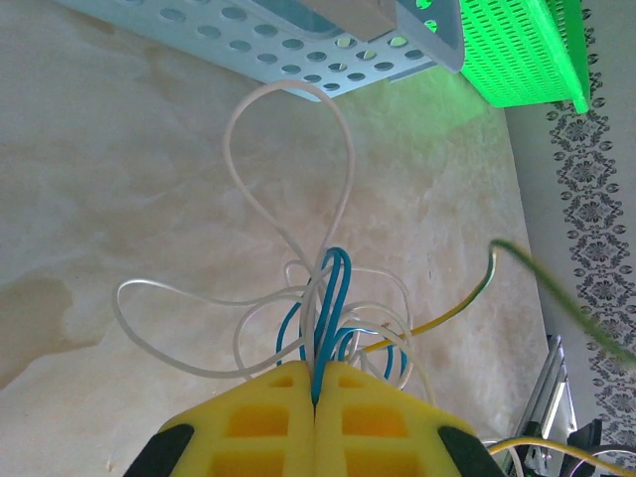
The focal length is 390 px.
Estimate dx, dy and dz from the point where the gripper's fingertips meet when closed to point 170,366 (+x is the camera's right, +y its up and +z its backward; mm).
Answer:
(-53, -12, -51)

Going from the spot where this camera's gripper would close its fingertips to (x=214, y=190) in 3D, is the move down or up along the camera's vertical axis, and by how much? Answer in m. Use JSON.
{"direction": "up", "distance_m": 0.056}

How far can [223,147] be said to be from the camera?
0.170 metres

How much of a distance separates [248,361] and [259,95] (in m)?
0.124

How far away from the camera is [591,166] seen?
0.551 metres

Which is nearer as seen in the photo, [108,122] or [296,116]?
[108,122]

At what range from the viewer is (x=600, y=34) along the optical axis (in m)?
0.516

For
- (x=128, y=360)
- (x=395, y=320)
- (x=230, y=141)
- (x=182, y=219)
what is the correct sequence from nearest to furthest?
(x=128, y=360)
(x=182, y=219)
(x=230, y=141)
(x=395, y=320)

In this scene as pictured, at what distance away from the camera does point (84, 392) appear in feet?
0.401

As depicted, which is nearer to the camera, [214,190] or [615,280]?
[214,190]

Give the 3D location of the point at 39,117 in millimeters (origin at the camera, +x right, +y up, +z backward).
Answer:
(-85, 39, -121)

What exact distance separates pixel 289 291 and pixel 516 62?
0.322 meters

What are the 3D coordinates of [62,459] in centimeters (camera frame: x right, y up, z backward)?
(-7.5, -6.5, -11.6)

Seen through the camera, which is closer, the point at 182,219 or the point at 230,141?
the point at 182,219

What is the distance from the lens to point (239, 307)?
17.1 cm

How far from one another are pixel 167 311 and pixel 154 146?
63 mm

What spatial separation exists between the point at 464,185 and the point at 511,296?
0.540 feet

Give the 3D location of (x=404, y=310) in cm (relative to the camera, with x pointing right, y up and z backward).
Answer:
(6.6, -4.8, -27.4)

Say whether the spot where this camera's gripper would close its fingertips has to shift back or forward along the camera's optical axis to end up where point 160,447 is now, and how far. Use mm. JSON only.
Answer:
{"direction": "back", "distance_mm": 36}

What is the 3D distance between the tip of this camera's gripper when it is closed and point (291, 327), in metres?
0.098

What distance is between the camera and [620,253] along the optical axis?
552 mm

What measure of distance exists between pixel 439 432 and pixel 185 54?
167 mm

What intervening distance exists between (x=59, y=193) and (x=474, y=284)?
1.159ft

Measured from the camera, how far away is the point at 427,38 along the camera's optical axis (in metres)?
0.147

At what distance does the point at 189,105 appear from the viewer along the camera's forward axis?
0.163 metres

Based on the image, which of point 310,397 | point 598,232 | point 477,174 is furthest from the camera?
point 598,232

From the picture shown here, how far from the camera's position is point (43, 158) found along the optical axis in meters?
0.121
